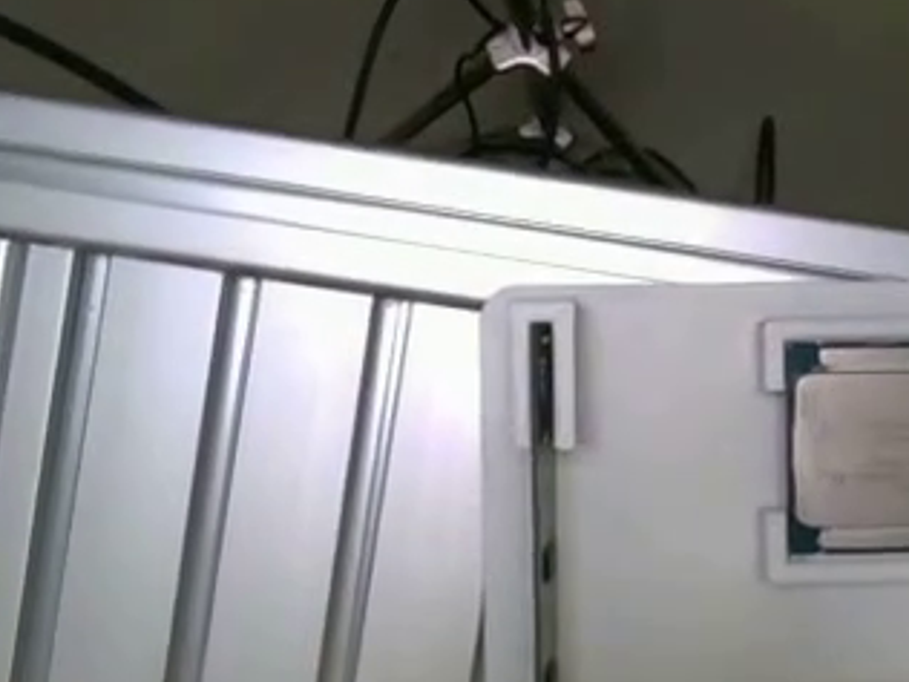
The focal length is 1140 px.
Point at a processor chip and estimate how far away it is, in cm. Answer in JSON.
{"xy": [878, 410], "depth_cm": 27.6}
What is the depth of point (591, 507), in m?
0.289
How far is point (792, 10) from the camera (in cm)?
117.0
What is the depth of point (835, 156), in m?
1.164
